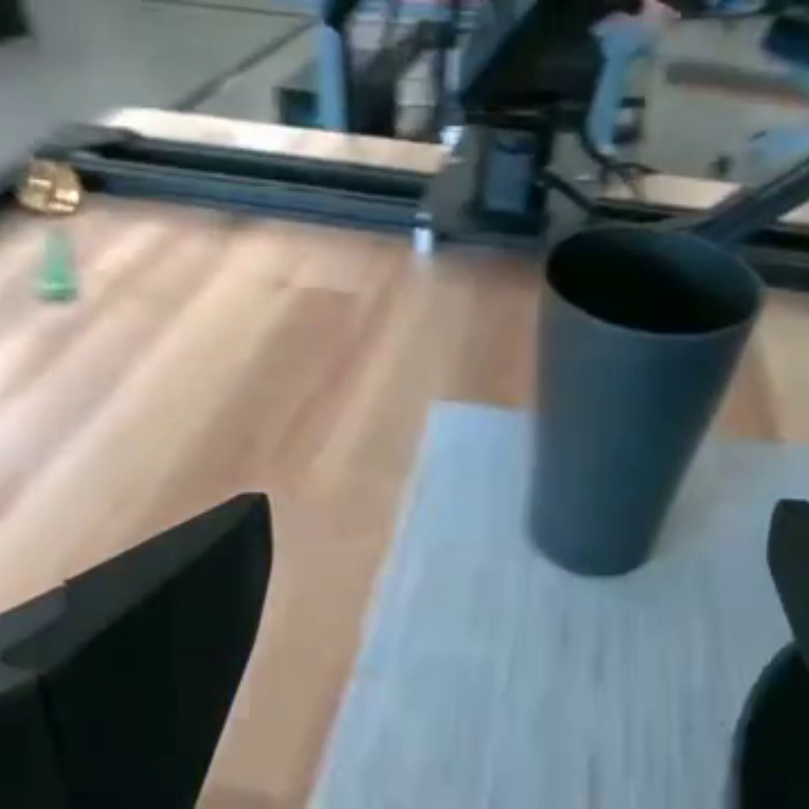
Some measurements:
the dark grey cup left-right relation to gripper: right
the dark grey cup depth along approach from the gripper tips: 0.134 m
